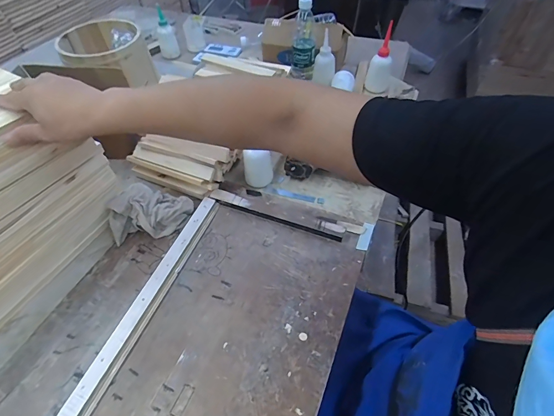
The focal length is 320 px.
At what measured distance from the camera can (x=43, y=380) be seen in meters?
0.470

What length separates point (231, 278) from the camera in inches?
22.10

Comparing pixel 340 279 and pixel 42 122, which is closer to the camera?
pixel 42 122

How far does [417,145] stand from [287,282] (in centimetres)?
34.5

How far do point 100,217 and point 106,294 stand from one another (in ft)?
0.501

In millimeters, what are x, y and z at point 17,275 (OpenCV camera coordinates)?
(-421, 110, 522)

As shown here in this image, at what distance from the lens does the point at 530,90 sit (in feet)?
5.187

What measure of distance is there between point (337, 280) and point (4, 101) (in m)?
0.550

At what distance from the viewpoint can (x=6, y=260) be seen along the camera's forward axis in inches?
19.62

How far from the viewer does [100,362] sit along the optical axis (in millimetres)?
465

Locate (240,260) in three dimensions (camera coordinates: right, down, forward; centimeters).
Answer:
(-6.7, 9.5, 58.5)

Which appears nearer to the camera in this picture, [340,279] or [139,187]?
[340,279]

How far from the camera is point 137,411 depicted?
0.438 metres

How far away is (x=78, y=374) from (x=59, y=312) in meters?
0.118

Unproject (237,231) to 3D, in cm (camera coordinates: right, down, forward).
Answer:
(-7.7, 4.5, 63.0)

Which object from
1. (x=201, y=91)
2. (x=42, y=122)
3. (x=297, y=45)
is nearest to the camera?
(x=201, y=91)

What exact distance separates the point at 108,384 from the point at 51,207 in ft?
0.975

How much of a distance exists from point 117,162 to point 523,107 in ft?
2.548

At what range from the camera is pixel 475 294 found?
0.289 metres

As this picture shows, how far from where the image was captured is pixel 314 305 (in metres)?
0.525

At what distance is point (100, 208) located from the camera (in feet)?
2.005

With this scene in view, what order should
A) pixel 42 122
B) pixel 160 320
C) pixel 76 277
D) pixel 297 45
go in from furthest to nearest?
pixel 297 45
pixel 76 277
pixel 160 320
pixel 42 122
